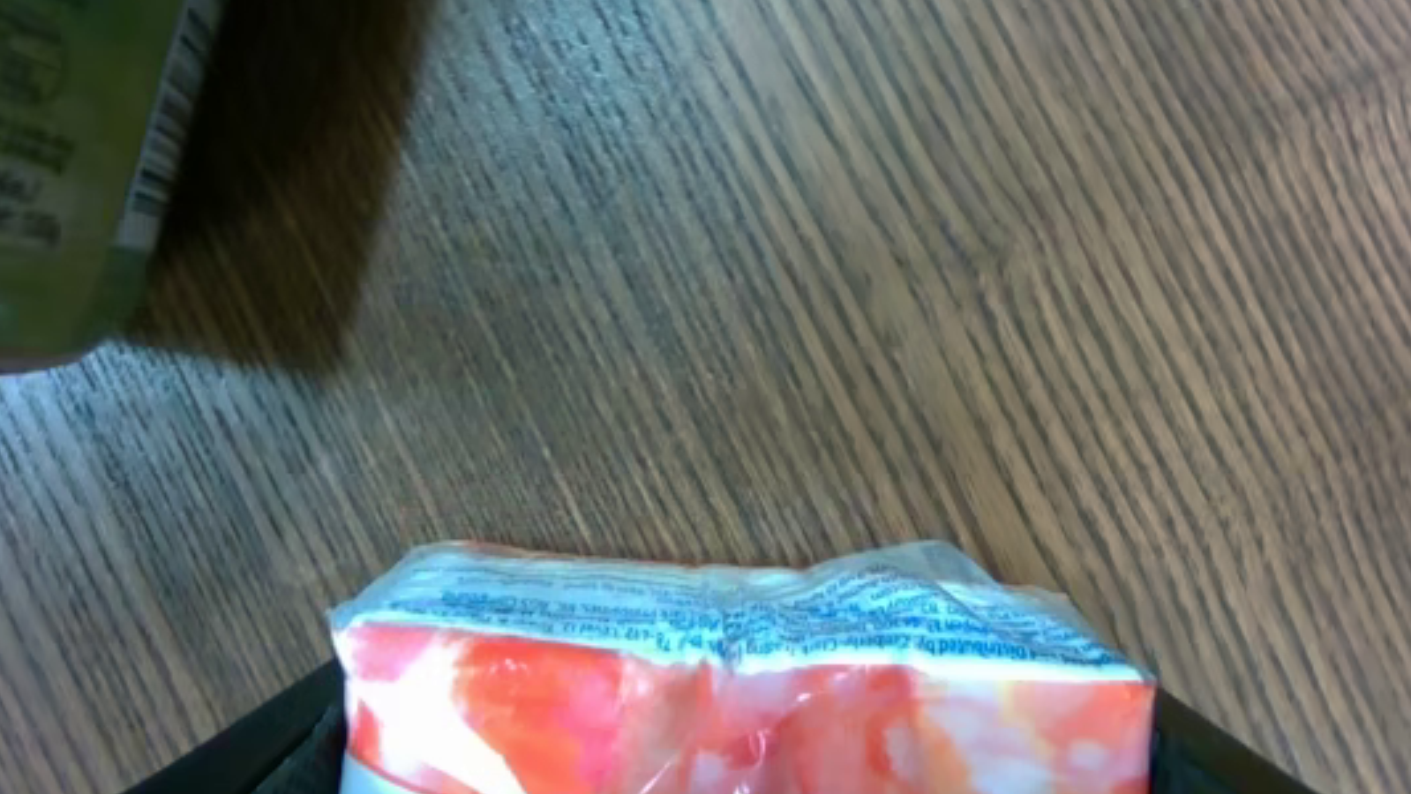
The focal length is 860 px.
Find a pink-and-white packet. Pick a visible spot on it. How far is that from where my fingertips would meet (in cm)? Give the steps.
Where the fingertips would meet: at (728, 671), depth ≈ 9.5 cm
Pink-and-white packet: at (739, 692), depth ≈ 6.7 cm
Ahead = object depth - fingertip depth = 6.7 - 9.5 = -2.8 cm
Right of the fingertips ≈ 0.1 cm
Down from the fingertips ≈ -0.9 cm
Distance = sqrt(ahead^2 + right^2 + down^2) = sqrt((-2.8)^2 + 0.1^2 + (-0.9)^2) = 2.9 cm
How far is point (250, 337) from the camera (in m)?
0.10
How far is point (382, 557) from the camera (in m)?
0.10
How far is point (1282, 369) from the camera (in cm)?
10.1
